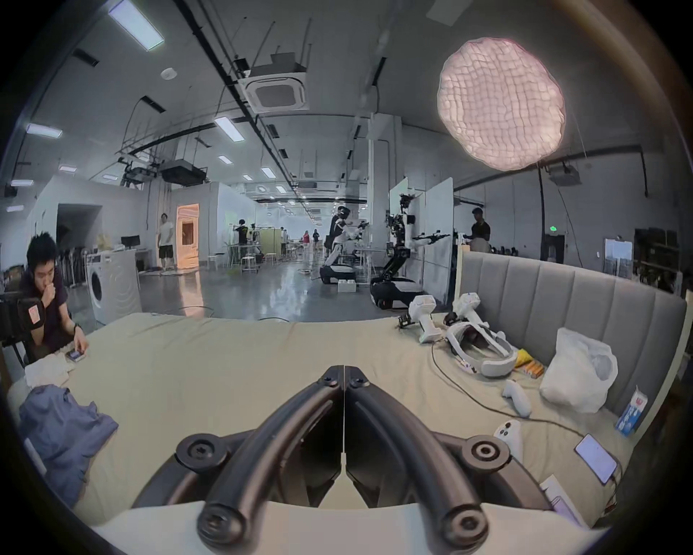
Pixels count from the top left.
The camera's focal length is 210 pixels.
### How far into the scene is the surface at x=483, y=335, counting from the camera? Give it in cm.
roughly 59.0 centimetres

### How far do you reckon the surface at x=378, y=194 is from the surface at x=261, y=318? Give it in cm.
roughly 481.6 centimetres

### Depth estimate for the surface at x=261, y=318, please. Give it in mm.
roughly 2313 millimetres

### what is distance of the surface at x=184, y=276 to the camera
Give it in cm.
roughly 436.3 centimetres

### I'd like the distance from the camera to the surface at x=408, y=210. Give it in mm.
roughly 2619 millimetres

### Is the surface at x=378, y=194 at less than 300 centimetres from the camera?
nope

